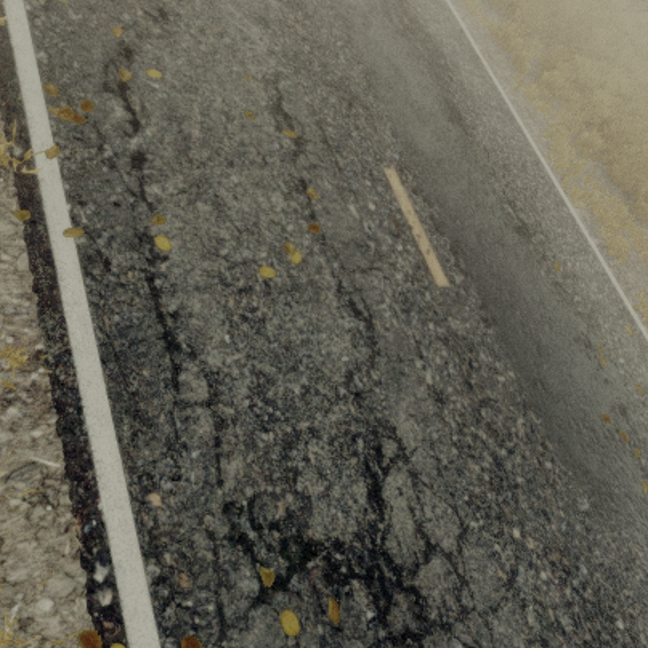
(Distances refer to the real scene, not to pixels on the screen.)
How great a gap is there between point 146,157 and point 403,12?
5712mm

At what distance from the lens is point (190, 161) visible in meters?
4.50

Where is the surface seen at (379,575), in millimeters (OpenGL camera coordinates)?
(365, -1792, -3742)

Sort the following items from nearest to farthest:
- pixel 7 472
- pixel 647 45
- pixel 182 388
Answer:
1. pixel 7 472
2. pixel 182 388
3. pixel 647 45

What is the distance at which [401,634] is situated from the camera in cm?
364

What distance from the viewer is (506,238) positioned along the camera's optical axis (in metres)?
6.65

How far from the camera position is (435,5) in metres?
8.95

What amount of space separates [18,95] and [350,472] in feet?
13.3

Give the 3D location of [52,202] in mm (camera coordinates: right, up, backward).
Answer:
(-2087, 926, -3668)

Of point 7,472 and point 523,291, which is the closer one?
point 7,472

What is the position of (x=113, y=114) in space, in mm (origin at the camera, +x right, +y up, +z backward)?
(-1868, 1839, -4298)

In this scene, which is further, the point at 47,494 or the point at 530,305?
the point at 530,305

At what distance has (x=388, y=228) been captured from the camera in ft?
18.0

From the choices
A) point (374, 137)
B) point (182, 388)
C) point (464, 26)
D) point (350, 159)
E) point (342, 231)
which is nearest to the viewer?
point (182, 388)

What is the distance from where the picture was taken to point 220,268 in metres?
4.17

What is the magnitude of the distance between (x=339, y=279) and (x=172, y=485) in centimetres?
240

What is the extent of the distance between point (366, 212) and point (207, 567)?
145 inches

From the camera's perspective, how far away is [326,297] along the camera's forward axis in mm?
4618

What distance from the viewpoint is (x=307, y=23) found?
6.45m

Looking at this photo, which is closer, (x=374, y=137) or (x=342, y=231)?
(x=342, y=231)

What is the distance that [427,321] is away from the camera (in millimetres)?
5169

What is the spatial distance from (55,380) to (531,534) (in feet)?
13.4

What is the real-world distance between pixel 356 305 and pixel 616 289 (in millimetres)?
4773
